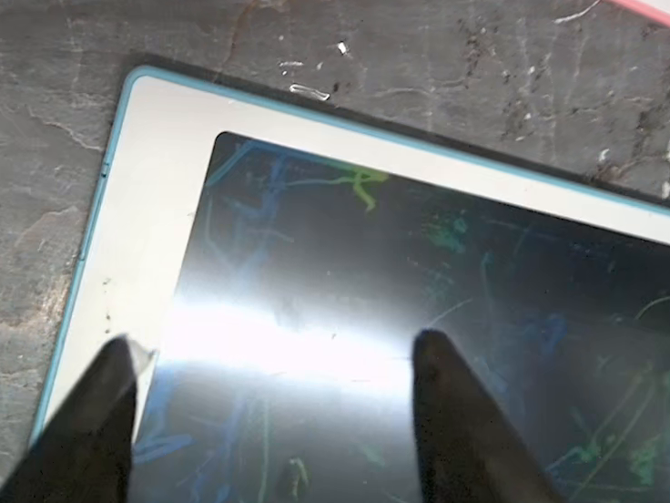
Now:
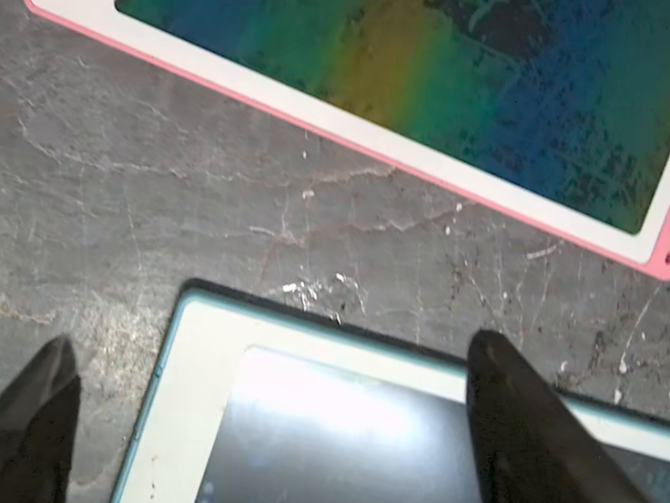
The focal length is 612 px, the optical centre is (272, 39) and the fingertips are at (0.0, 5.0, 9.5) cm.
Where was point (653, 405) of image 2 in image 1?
out of view
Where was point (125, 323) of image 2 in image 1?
[57, 113]
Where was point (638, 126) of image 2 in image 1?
out of view
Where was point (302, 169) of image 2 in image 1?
out of view
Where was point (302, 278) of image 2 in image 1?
[283, 51]
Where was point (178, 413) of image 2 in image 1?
[134, 225]
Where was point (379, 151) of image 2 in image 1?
out of view
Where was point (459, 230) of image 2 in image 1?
out of view
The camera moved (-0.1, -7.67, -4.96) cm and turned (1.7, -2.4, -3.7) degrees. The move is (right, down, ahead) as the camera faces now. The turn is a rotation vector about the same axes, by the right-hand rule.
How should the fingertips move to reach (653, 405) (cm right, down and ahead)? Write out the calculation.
Same point in image 1: out of view, so can't triangulate
Estimated depth ≈ 26.3 cm
Right of the camera ≈ 16.4 cm
Down from the camera ≈ 14.8 cm
Offset = (right, down, depth) - fingertips = (16.4, 14.8, 26.3) - (0.0, 5.0, 9.5) = (16.4, 9.8, 16.8) cm
Would the fingertips close on that exact spot? no
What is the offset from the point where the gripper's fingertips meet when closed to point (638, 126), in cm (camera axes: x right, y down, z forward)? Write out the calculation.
Same point in image 1: out of view, so can't triangulate
Estimated depth ≈ 25.3 cm
Right of the camera ≈ 15.1 cm
Down from the camera ≈ 3.4 cm
Offset = (right, down, depth) - fingertips = (15.1, 3.4, 25.3) - (0.0, 5.0, 9.5) = (15.1, -1.6, 15.8) cm
Would the fingertips close on that exact spot? no
